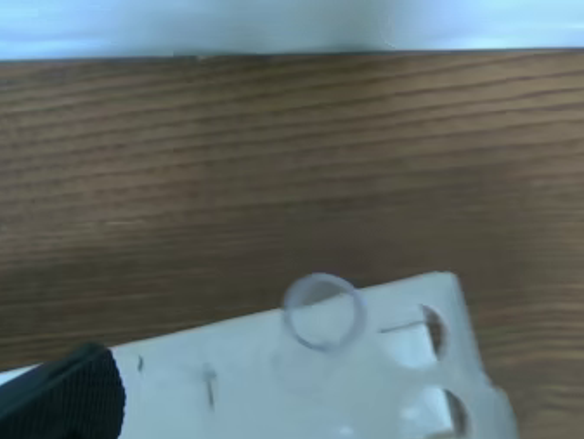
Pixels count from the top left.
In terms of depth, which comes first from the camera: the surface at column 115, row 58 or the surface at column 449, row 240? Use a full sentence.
Comparing how far the surface at column 115, row 58 and the surface at column 449, row 240 are from the camera, the nearer is the surface at column 449, row 240.
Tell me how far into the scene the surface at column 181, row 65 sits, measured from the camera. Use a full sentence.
The z-distance from the camera to the surface at column 181, row 65 is 11.6 inches.
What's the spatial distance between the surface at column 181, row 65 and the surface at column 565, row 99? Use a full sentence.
The actual distance between the surface at column 181, row 65 and the surface at column 565, row 99 is close to 7.7 inches.
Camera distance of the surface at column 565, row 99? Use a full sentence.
The surface at column 565, row 99 is at a depth of 10.6 inches.
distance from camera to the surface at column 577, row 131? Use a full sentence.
The z-distance from the camera to the surface at column 577, row 131 is 10.4 inches.
